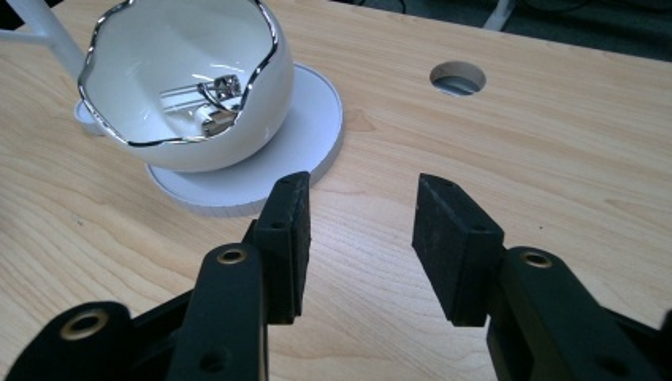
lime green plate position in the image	Lime green plate not found
